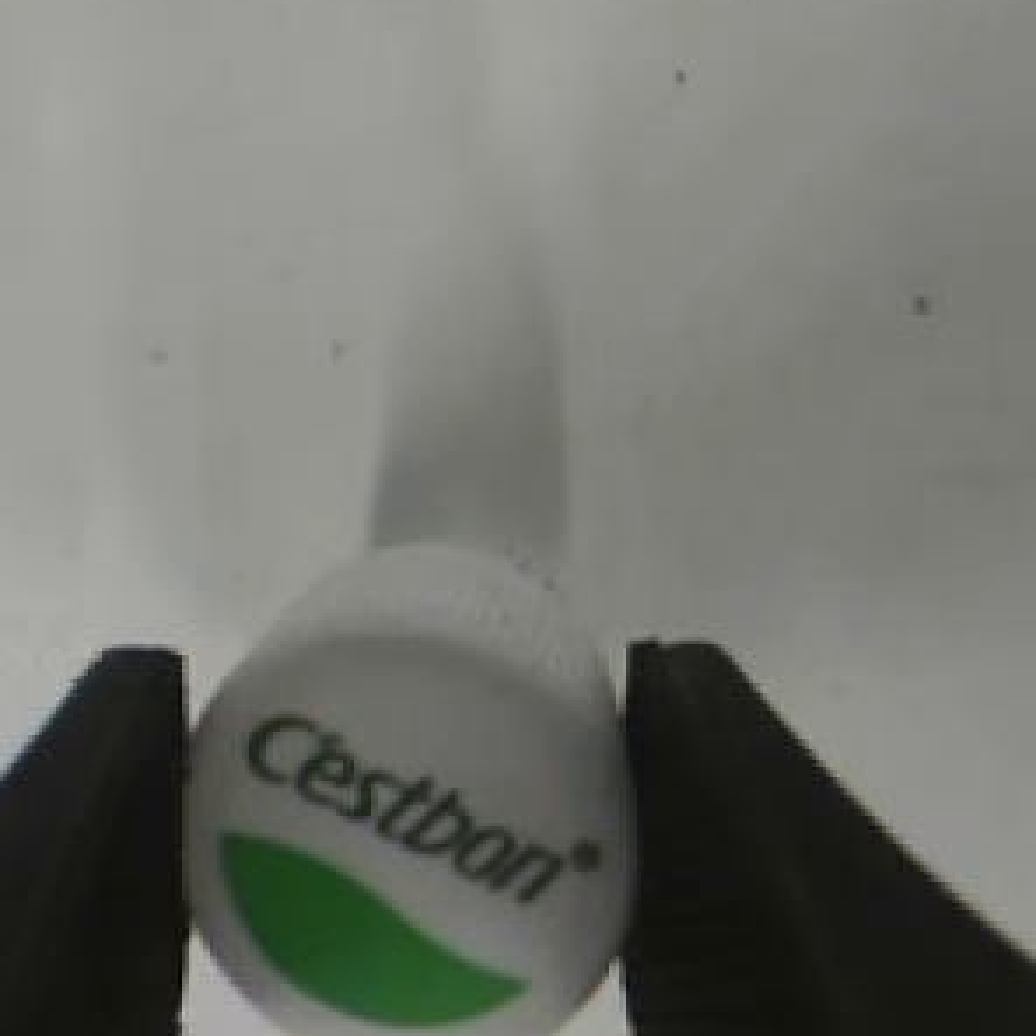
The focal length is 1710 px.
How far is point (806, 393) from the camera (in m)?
0.13
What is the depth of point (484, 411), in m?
0.13
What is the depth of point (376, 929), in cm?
10.6
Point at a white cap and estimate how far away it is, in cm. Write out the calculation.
Location: (407, 778)
Edges: (187, 810), (631, 810)
Apparent span = 631 - 187 = 444 px
True span ≈ 2.8 cm
Depth = focal length × true span / apparent span = 1710 × 2.8 / 444 = 10.8 cm
